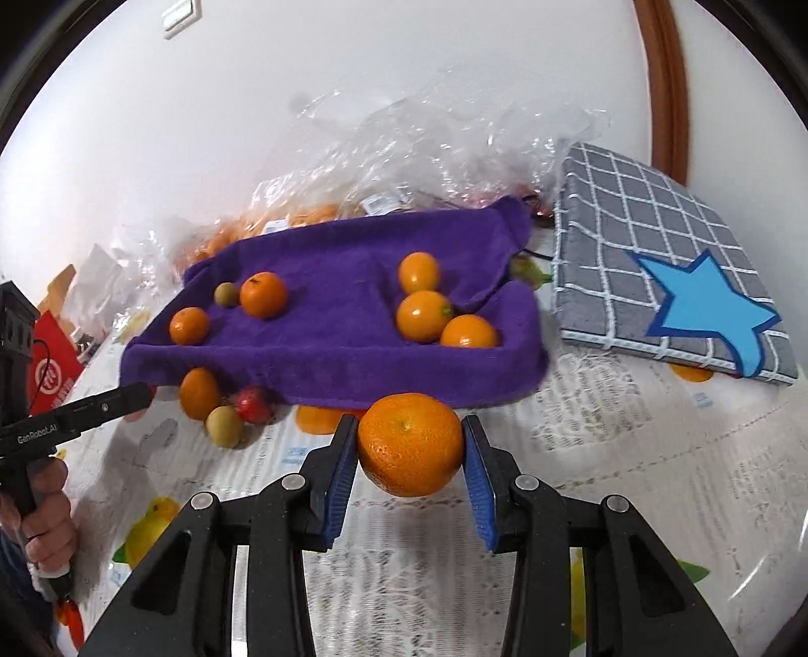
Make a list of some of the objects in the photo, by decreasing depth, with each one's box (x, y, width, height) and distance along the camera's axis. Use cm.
clear plastic bag: [246, 62, 362, 165]; 28.5 cm
small green fruit: [214, 282, 25, 26]; 27.5 cm
purple cloth: [120, 198, 427, 211]; 21.6 cm
red fruit: [233, 387, 42, 38]; 16.6 cm
small green fruit: [206, 406, 37, 43]; 15.6 cm

